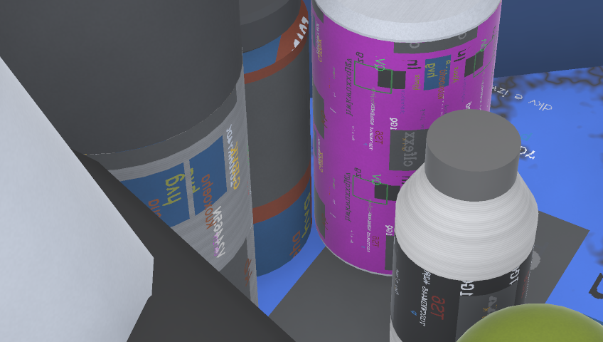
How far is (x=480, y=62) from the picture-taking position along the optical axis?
0.43 metres

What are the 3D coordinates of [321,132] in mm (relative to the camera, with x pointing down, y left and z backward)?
(-14, -7, -459)

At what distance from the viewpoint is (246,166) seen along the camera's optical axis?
366 mm

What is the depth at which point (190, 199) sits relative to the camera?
342mm

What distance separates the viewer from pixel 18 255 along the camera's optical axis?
209 mm

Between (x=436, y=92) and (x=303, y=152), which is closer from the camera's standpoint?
(x=436, y=92)

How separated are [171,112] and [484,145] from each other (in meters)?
0.12

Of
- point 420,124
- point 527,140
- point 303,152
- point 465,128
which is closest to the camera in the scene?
point 465,128

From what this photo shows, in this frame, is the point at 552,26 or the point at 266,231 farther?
the point at 552,26

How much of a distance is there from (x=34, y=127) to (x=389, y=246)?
271 mm

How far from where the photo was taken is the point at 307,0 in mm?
533

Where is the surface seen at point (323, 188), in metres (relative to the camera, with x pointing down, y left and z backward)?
(0.007, -0.008, -0.476)

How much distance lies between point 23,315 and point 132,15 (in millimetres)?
101

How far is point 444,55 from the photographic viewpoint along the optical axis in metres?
0.41

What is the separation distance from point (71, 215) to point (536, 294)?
29.2 centimetres

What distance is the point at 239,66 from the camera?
1.122ft

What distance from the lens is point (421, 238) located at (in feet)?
1.33
